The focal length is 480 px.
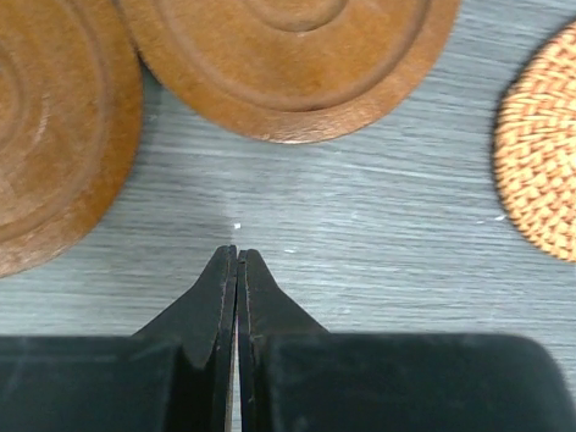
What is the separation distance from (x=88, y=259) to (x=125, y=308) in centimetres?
2.1

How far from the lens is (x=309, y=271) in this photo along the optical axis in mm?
177

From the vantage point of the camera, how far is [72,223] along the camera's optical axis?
141 mm

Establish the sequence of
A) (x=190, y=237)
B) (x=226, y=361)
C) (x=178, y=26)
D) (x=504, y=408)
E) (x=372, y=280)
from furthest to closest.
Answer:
(x=372, y=280) → (x=190, y=237) → (x=178, y=26) → (x=226, y=361) → (x=504, y=408)

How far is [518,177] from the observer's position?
0.186m

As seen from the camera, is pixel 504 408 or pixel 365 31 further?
pixel 365 31

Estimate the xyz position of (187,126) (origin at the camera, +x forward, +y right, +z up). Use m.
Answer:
(0.153, -0.033, 0.029)

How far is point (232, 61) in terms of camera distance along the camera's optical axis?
0.145 m

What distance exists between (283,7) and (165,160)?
61mm

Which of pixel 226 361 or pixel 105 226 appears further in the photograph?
pixel 105 226

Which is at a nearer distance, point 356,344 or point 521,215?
point 356,344

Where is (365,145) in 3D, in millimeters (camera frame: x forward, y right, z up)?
(172, 27, 25)

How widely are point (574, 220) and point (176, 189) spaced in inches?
6.08

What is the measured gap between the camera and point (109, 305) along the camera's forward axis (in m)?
0.160

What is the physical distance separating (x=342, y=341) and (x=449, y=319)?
177mm

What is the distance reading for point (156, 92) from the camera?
14.8 centimetres

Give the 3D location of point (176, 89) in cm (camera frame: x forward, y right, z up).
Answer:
(14.0, -3.3, 3.8)

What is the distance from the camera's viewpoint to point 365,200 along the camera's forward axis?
177mm

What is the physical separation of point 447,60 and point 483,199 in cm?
5.5

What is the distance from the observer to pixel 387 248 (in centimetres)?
18.3

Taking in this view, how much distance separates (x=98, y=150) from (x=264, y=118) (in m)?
0.052

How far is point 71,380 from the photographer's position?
31 millimetres

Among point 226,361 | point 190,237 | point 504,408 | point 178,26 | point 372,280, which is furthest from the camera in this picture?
point 372,280
